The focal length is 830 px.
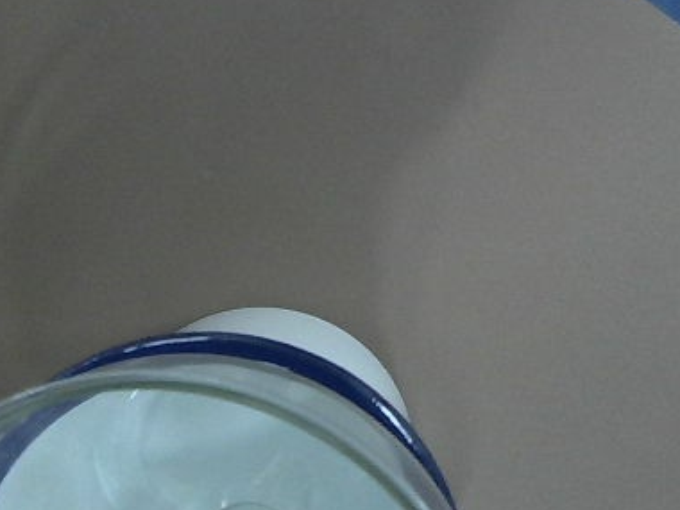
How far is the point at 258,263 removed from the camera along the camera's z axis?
277 millimetres

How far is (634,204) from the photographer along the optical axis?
0.270m

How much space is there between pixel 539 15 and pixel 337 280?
0.110m

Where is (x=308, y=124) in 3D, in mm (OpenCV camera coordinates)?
(-10, -43, 273)

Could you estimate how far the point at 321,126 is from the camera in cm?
27.3

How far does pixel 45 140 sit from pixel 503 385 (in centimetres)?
17.0

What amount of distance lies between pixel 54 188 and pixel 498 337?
15.3 centimetres

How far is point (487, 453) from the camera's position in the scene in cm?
27.8

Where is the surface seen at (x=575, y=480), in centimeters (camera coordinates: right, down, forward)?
(7.9, 7.6, 27.8)

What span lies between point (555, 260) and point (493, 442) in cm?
6.5

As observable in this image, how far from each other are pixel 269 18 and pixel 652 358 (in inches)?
6.72

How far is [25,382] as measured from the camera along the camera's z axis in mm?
283

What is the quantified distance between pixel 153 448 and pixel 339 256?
9.5 centimetres

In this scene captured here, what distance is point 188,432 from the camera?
20.3 cm

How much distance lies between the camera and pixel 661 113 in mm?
267

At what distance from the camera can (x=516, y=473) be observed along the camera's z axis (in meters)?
0.279

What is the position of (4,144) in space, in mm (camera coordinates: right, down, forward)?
(-107, -36, 277)

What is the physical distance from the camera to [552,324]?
275mm
